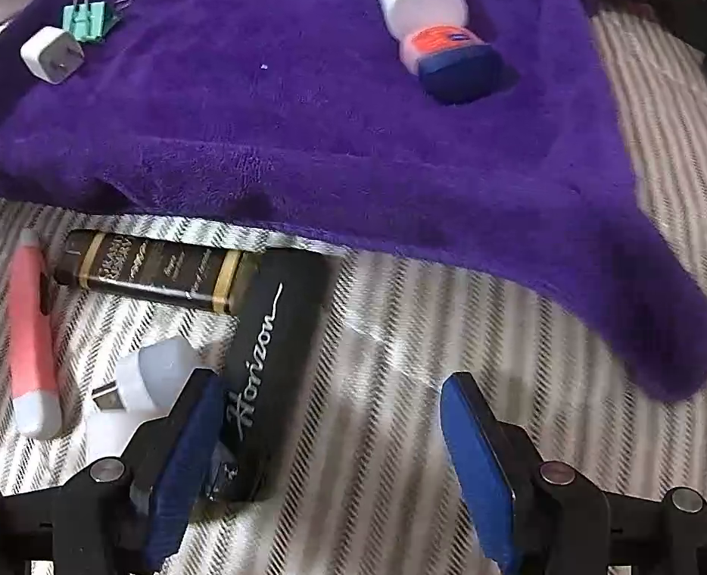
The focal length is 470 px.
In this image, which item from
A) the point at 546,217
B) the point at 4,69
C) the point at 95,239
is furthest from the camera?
the point at 4,69

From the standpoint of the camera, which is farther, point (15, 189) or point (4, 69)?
point (4, 69)

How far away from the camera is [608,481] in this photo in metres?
0.113

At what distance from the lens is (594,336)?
5.20 inches

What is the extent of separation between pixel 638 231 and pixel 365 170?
0.250ft

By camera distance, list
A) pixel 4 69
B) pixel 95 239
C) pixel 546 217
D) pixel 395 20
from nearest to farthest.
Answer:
1. pixel 546 217
2. pixel 95 239
3. pixel 395 20
4. pixel 4 69

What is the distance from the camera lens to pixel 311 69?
7.47 inches

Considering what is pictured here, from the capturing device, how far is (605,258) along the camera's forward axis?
0.372 ft

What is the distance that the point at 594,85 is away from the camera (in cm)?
13.7

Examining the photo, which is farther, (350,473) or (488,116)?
(488,116)

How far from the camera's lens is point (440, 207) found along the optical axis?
0.396 feet

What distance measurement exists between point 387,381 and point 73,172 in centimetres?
12.8

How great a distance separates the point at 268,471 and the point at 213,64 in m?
0.182

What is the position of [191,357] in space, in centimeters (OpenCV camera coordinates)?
(-4.5, 2.0, 12.4)

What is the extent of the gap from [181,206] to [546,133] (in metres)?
0.137

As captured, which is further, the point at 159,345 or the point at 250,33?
the point at 250,33

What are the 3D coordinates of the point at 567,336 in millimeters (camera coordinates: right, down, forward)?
(66, 16, 133)

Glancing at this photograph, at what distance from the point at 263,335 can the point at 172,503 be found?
6.3cm

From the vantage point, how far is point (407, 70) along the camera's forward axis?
0.606 ft

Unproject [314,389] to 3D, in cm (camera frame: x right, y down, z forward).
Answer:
(-1.1, 3.0, 13.4)

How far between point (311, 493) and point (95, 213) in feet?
0.438

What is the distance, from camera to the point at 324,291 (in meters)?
0.145

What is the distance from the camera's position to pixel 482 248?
0.131 metres
